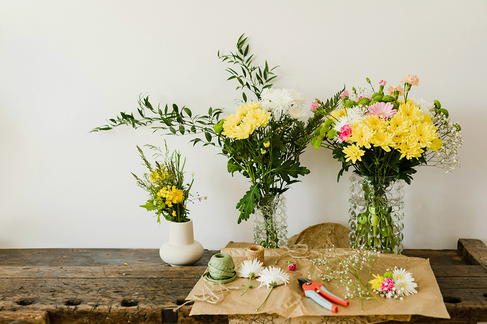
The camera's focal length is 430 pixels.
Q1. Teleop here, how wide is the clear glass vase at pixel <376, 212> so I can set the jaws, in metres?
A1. about 0.152 meters

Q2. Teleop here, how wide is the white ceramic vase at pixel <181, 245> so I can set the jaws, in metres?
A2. about 0.125 meters

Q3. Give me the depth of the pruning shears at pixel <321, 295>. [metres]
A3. about 1.035 meters

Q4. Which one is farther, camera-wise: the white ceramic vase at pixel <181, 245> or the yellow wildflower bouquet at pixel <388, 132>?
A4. the white ceramic vase

